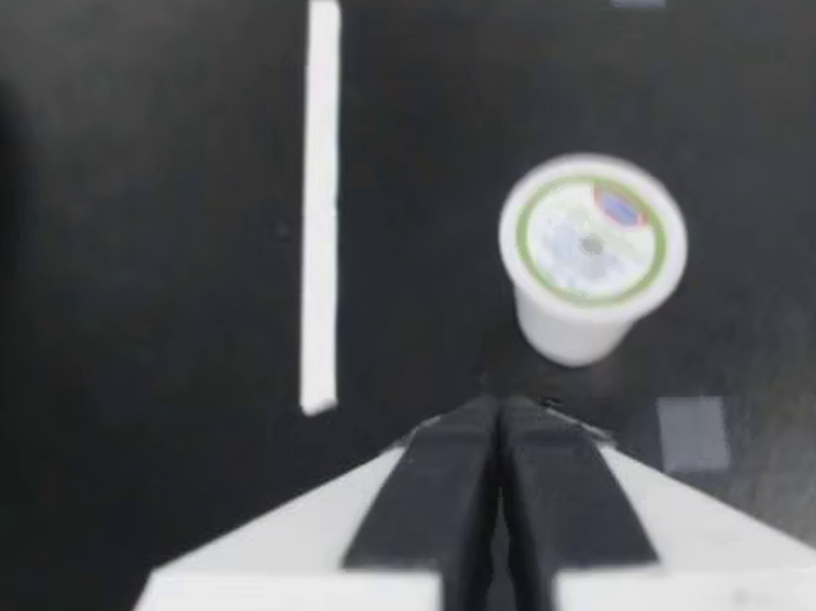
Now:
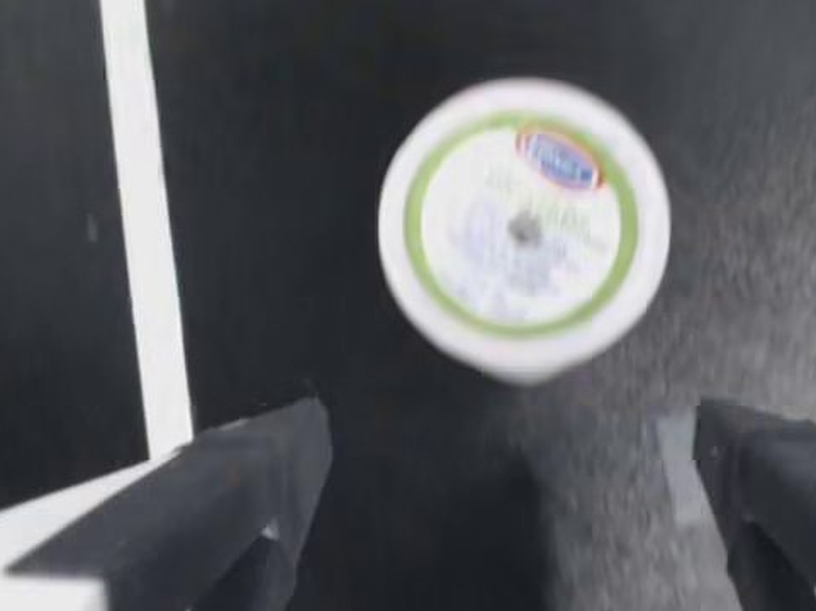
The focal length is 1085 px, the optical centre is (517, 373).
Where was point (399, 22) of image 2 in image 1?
[508, 132]
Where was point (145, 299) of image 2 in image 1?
[313, 279]
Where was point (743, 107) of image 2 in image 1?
[732, 216]
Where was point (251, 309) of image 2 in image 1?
[386, 296]
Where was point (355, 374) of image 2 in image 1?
[452, 348]
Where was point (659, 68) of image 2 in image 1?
[678, 184]
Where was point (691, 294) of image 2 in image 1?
[687, 328]
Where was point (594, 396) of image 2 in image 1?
[615, 384]
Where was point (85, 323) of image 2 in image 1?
[270, 289]
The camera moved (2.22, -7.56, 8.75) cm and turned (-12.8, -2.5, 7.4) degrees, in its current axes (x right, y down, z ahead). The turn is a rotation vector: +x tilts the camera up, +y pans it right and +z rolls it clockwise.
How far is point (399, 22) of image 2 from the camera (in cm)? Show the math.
Same point in image 1: (508, 132)
Lens distortion: small
Corrected for the turn = (508, 132) rotated by (12.8, 2.5, -7.4) degrees = (507, -139)
Disparity in y = -139 - 22 = -161 px
Pixels from centre = -139 - 373 = -512 px
Depth = (focal length * move down - pixels from centre * move ahead) / disparity = (1085 * (-7.56) - (-512) * 8.75) / (-161) = (-8202.6 - (-4480)) / (-161) = -3722.6 / (-161) = 23.1 cm
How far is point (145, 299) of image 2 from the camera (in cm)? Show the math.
Same point in image 1: (313, 279)
Lens distortion: small
Corrected for the turn = (313, 279) rotated by (12.8, 2.5, -7.4) degrees = (327, 54)
Disparity in y = 54 - 299 = -245 px
Pixels from centre = 54 - 373 = -319 px
Depth = (focal length * move down - pixels from centre * move ahead) / disparity = (1085 * (-7.56) - (-319) * 8.75) / (-245) = (-8202.6 - (-2791.25)) / (-245) = -5411.35 / (-245) = 22.1 cm
